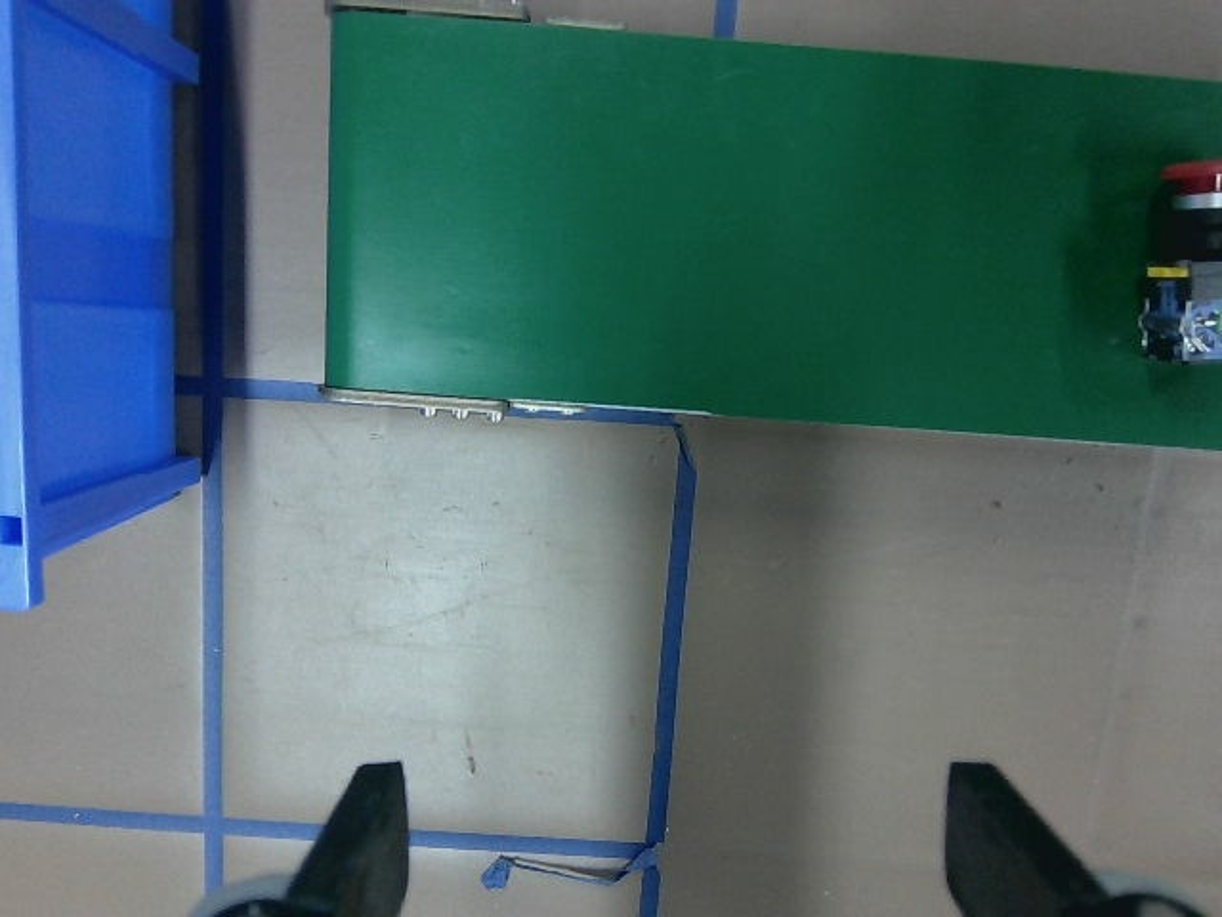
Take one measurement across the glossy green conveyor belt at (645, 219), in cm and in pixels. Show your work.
Physical span ≈ 34.1 cm
Edges: (332, 198), (1145, 255)
Span in pixels = √((1145 - 332)² + (255 - 198)²) = 815 px
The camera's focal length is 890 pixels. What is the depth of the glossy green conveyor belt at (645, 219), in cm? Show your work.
Depth = focal length · physical span / span in pixels = 890 · 34.1 / 815 = 37.2 cm
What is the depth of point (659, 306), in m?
0.37
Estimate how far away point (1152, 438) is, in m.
0.38
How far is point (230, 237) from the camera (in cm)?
43.2
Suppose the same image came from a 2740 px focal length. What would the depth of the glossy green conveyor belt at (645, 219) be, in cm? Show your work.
Depth = focal length · physical span / span in pixels = 2740 · 34.1 / 815 = 114.6 cm
